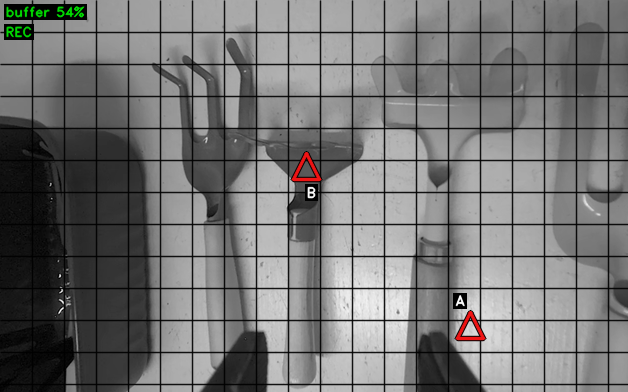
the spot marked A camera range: 19 centimetres
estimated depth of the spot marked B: 22 centimetres
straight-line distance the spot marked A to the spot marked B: 13 centimetres
